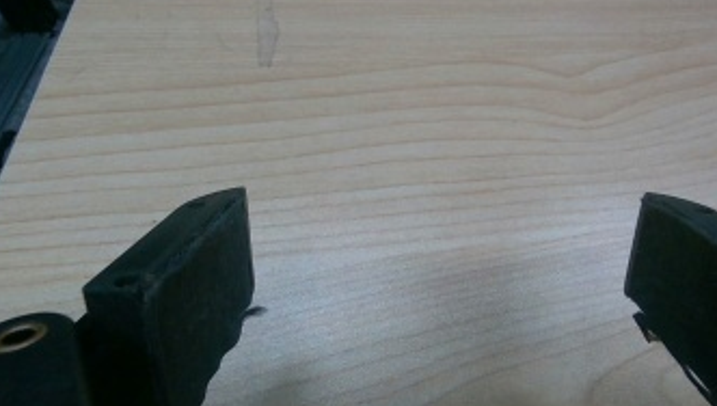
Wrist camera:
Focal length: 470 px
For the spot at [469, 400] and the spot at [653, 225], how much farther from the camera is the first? 2.5 centimeters
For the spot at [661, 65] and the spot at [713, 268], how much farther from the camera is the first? 11.8 centimeters
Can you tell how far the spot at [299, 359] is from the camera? 11.8 centimeters
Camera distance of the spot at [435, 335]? 12.0 centimeters
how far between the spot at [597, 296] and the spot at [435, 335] 4.8 centimeters
